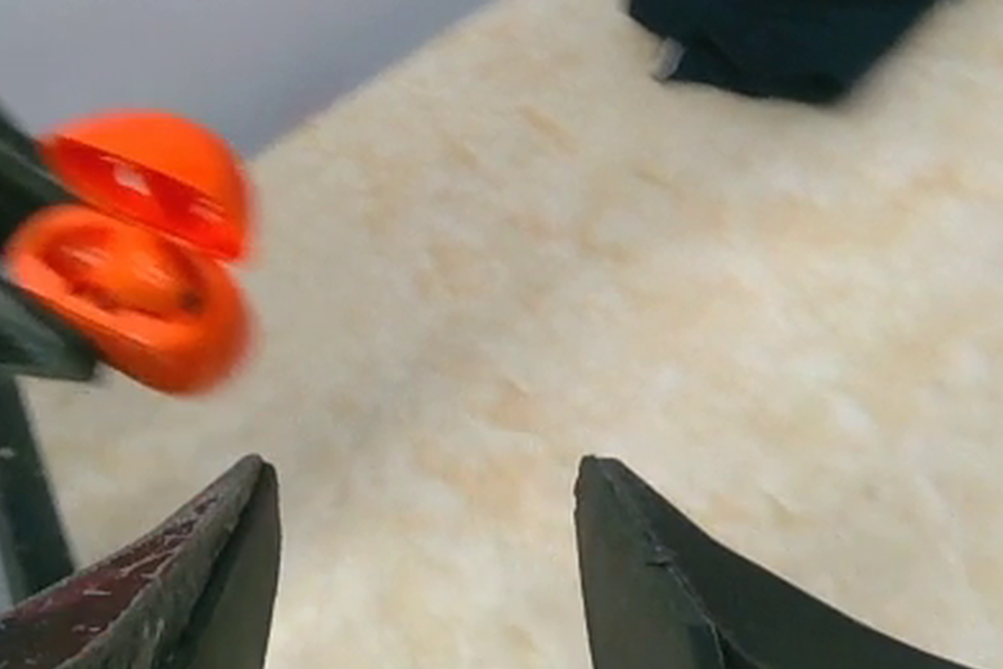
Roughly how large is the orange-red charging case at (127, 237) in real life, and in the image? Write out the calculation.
True span ≈ 4.7 cm
Edges: (127, 111), (127, 374)
Apparent span = 374 - 111 = 263 px
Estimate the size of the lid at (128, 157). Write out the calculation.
True span ≈ 3.8 cm
Edges: (60, 129), (250, 209)
Apparent span = √((250 - 60)² + (209 - 129)²) = 206 px
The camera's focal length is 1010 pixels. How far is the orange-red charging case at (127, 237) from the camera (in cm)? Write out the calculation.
Distance = focal length × true span / apparent span = 1010 × 4.7 / 263 = 18.0 cm
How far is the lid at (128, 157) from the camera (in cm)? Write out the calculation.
Distance = focal length × true span / apparent span = 1010 × 3.8 / 206 = 18.6 cm
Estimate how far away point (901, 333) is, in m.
0.47
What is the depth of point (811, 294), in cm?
50.3
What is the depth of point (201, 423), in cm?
58.9
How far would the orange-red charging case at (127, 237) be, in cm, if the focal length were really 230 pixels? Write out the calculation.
Distance = focal length × true span / apparent span = 230 × 4.7 / 263 = 4.1 cm
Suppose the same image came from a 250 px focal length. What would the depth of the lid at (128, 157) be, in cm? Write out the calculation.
Distance = focal length × true span / apparent span = 250 × 3.8 / 206 = 4.6 cm
